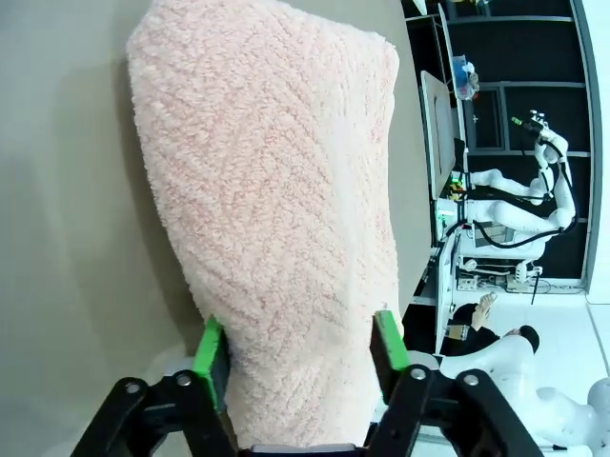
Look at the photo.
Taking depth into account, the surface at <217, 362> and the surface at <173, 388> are 2.5 cm apart.
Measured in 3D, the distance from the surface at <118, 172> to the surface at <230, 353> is 8.7 cm.
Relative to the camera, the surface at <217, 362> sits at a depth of 12.0 cm.
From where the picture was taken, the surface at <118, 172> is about 12.5 cm away.
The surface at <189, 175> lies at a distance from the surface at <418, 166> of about 58.6 cm.
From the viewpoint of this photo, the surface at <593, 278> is 330.9 cm away.
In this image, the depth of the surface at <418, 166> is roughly 63.0 cm.
